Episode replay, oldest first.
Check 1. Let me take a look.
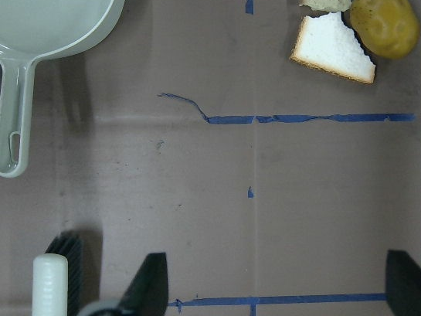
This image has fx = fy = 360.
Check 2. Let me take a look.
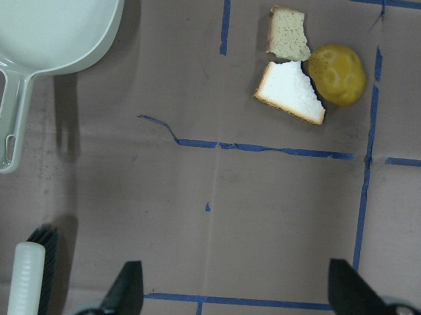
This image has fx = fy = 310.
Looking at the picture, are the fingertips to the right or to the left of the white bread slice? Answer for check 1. left
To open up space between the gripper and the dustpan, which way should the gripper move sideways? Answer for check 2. right
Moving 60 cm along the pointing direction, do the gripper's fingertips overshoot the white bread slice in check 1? yes
